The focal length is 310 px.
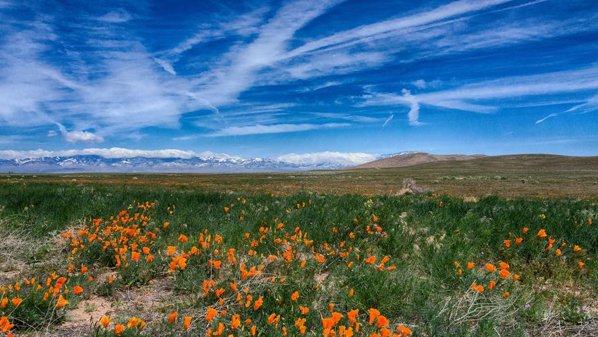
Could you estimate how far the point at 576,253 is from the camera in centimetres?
510

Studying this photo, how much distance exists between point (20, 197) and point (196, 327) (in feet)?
31.5

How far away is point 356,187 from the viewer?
105ft

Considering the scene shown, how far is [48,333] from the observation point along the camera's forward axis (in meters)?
3.30

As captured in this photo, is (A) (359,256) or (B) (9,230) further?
(B) (9,230)

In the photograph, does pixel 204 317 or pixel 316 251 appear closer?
pixel 204 317

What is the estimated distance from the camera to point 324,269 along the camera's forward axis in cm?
515

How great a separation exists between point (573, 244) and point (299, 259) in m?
4.97

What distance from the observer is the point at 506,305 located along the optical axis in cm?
343

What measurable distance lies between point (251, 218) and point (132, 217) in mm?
2749

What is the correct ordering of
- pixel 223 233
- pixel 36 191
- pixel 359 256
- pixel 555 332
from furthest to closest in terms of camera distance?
pixel 36 191 > pixel 223 233 > pixel 359 256 > pixel 555 332

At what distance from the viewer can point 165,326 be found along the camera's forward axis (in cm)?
330

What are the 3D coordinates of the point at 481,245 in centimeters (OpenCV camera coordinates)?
(352, 148, 595)

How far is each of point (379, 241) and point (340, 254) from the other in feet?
4.85

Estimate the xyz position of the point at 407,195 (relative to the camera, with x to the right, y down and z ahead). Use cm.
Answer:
(432, 105, 1225)

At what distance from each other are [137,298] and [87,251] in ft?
6.04

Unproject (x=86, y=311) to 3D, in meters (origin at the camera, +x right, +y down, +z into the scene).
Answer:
(-2.65, 1.77, 3.85)

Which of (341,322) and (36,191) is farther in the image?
(36,191)

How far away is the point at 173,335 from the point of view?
299 cm

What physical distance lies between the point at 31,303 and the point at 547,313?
590 cm

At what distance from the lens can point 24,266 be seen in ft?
17.4

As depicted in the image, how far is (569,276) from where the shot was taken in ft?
15.0

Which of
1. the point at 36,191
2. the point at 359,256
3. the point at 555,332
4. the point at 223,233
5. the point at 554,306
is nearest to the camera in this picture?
the point at 555,332
